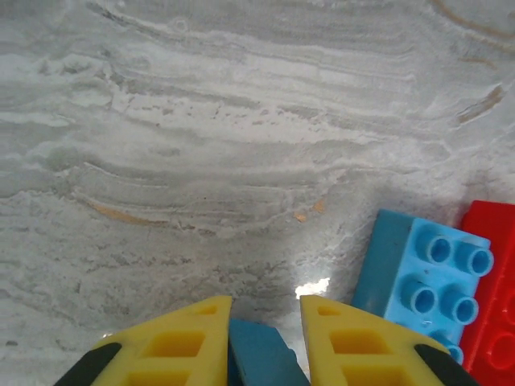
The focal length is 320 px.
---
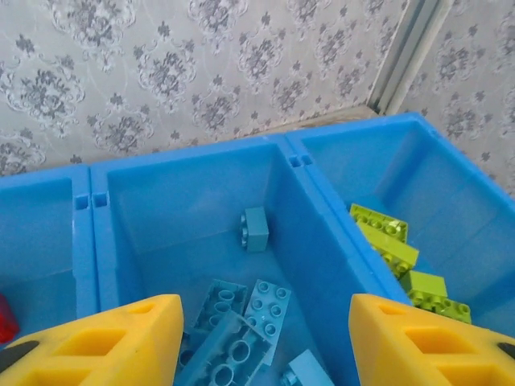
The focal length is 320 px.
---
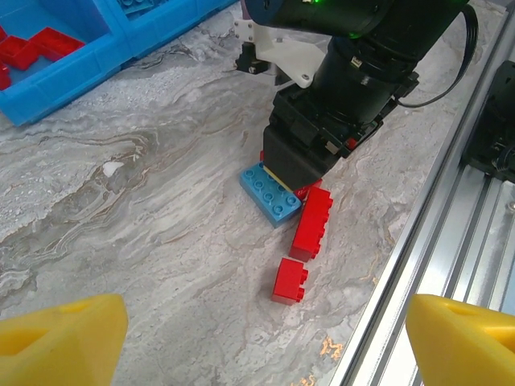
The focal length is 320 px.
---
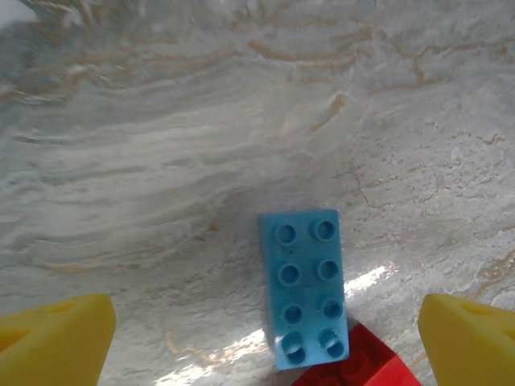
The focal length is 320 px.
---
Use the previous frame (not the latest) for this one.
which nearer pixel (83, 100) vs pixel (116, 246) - pixel (116, 246)
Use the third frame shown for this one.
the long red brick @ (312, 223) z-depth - 28.4 cm
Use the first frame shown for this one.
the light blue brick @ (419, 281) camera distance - 9.8 cm
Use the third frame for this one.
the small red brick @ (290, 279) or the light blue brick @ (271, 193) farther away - the light blue brick
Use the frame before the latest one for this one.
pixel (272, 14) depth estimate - 14.7 cm
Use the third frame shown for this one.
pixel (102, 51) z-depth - 35.3 cm
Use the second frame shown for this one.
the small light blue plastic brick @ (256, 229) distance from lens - 29.7 cm
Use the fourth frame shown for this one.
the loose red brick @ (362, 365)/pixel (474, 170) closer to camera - the loose red brick @ (362, 365)
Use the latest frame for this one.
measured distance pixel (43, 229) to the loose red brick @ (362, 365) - 14.6 cm
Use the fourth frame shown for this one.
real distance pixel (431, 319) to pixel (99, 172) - 13.6 cm
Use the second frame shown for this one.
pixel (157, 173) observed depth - 23.8 cm
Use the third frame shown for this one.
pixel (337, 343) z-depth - 26.6 cm
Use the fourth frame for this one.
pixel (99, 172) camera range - 13.7 cm
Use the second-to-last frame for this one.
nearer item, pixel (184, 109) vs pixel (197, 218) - pixel (197, 218)
